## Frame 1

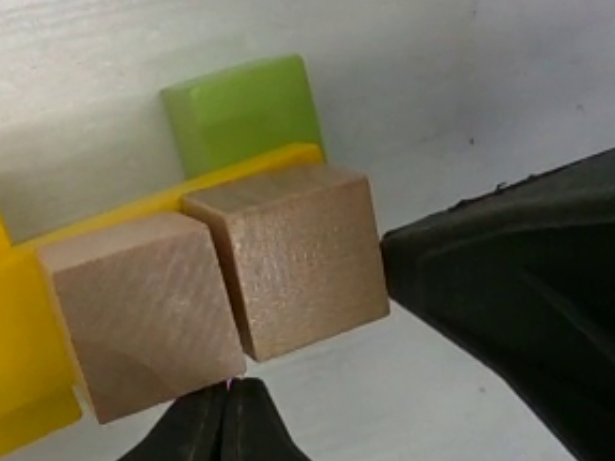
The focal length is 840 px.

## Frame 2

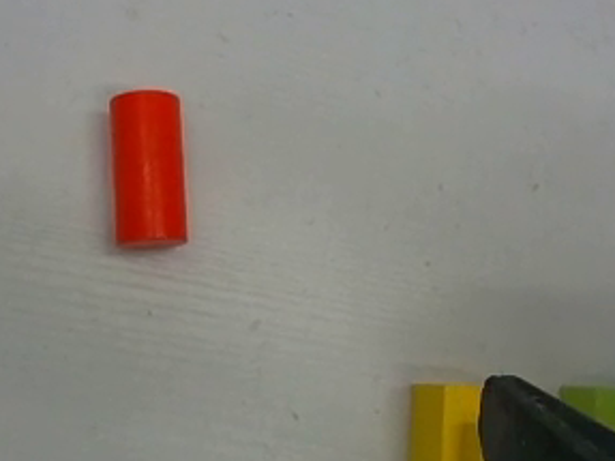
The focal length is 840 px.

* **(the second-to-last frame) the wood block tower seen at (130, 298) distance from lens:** 4.8 inches
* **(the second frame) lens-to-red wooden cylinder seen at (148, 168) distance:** 10.8 inches
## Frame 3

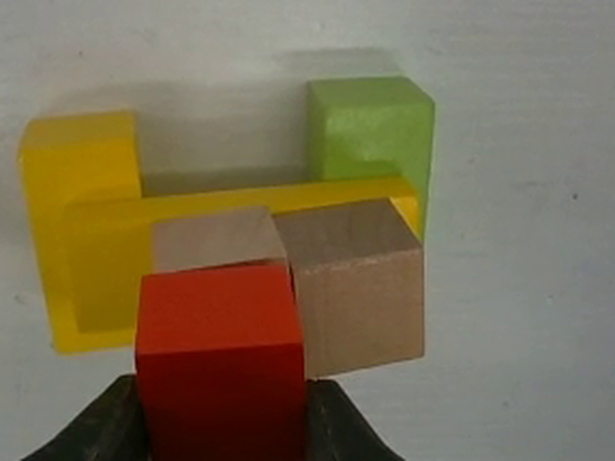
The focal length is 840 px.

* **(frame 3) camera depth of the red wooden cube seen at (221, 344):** 5.0 inches
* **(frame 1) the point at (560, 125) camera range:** 9.0 inches
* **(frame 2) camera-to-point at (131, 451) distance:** 10.9 inches
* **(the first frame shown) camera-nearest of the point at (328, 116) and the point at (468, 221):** the point at (468, 221)
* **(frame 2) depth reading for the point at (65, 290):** 10.9 inches
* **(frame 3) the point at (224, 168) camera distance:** 8.4 inches
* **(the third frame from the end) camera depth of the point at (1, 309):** 5.5 inches
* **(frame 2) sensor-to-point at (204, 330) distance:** 11.5 inches
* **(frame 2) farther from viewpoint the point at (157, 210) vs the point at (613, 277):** the point at (613, 277)
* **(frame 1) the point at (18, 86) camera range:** 6.7 inches
